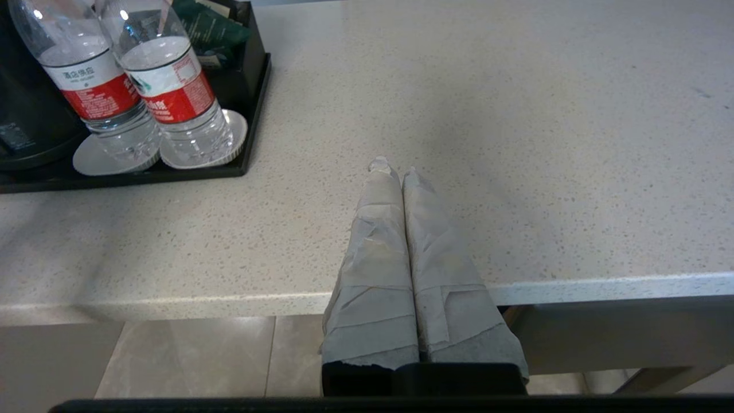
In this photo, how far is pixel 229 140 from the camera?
1.244 feet

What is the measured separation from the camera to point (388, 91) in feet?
1.43

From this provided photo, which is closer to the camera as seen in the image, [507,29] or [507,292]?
[507,292]

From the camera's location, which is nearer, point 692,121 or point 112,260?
point 112,260

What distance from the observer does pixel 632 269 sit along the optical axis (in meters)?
0.28

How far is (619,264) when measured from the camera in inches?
11.10

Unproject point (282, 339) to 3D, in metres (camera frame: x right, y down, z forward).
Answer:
(-0.245, 0.377, 1.081)

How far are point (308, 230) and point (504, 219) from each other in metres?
0.17

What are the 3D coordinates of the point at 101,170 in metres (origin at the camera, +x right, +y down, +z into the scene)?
(-0.263, -0.040, 0.365)

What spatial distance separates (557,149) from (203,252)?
0.34 m

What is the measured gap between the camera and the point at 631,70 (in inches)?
17.27

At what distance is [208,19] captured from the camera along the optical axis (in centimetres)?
41.0

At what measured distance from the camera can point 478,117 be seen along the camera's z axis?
0.40m

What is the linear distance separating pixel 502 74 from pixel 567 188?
0.19 meters

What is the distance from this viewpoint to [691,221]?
303mm

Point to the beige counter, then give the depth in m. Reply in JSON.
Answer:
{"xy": [515, 114], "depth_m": 0.398}

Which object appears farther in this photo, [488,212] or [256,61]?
[256,61]

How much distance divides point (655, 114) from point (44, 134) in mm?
649
